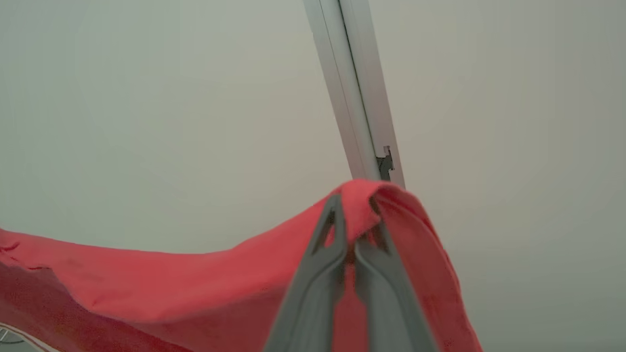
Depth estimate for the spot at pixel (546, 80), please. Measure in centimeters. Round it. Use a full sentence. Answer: The estimated depth of the spot at pixel (546, 80) from the camera is 33 centimeters.
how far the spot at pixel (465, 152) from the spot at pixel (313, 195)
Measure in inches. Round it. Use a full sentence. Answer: Measured in 3D, the distance from the spot at pixel (465, 152) to the spot at pixel (313, 195) is 9 inches.
